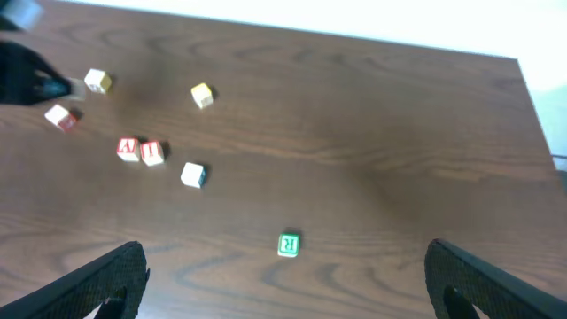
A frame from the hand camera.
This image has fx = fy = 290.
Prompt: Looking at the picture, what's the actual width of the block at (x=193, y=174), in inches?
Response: ~1.6 in

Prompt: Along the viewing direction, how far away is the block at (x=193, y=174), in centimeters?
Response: ~49.2 cm

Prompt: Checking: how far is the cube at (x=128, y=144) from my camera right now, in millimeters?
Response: ~504 mm

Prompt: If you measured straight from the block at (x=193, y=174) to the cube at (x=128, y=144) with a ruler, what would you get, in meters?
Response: ~0.129 m

